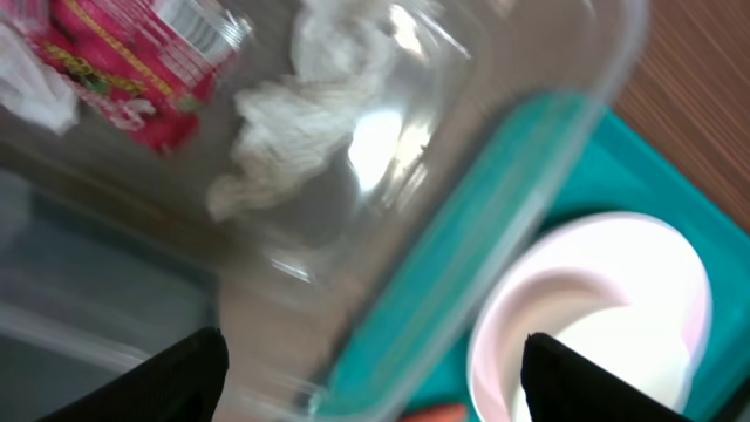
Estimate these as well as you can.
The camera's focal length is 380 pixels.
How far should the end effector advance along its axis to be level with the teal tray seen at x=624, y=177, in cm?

Approx. 16.9 cm.

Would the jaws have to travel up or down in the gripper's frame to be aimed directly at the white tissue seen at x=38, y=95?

Up.

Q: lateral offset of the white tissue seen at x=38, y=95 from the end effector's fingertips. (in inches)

Left: 5.6 in.

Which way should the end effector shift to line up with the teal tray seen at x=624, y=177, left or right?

Right.

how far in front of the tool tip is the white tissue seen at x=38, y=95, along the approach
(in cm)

Approx. 9.2 cm.

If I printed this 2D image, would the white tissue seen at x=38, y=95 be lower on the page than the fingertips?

No.

